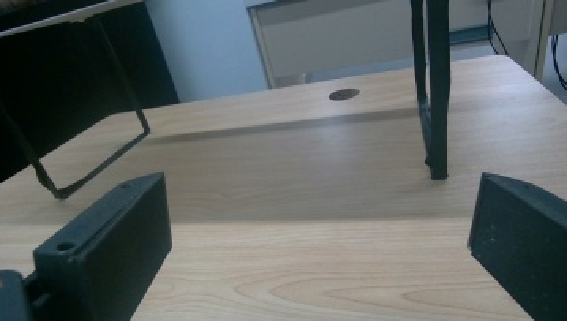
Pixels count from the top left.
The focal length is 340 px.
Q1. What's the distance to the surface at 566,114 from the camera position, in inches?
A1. Somewhere near 13.1 inches.

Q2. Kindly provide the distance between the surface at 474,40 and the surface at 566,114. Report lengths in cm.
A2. They're about 134.5 centimetres apart.

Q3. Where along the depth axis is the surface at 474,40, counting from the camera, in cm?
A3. The depth is 146.5 centimetres.

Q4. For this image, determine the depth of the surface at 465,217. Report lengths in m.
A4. Approximately 0.243 metres.

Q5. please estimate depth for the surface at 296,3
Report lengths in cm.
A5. That's 157.5 centimetres.

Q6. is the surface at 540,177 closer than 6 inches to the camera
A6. no

